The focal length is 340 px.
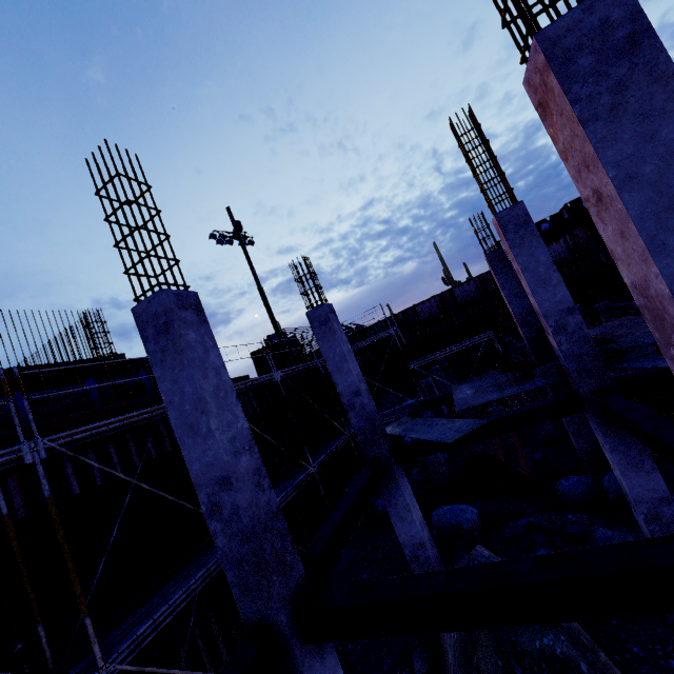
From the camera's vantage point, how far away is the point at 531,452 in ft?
53.9

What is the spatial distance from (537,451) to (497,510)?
6.52m

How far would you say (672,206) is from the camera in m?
2.37

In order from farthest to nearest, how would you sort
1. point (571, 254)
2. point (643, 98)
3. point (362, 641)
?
point (571, 254) → point (362, 641) → point (643, 98)

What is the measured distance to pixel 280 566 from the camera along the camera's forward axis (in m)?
4.06

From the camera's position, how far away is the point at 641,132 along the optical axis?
2412 mm

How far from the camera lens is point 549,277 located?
695 centimetres

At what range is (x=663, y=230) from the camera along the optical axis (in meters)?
2.40

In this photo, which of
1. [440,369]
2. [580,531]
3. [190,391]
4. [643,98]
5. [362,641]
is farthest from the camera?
[440,369]

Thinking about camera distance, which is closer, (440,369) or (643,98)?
(643,98)

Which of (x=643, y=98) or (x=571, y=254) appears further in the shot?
(x=571, y=254)

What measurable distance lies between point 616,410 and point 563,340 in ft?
5.87

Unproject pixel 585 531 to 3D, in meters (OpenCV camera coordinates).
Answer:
(6.60, 5.17, 8.97)

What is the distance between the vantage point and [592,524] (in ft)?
29.8

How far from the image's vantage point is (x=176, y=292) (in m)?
4.40

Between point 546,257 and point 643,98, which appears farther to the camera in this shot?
point 546,257

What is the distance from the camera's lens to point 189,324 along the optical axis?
4.36 m

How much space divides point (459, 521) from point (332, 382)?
1222 cm

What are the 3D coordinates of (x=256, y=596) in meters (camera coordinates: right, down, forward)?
(-0.94, 3.02, 3.92)

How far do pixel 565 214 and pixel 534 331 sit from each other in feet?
93.8

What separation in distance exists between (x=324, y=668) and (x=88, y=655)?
524cm

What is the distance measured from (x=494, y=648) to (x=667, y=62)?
628cm

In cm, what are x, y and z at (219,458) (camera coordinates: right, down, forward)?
(-140, 145, 400)
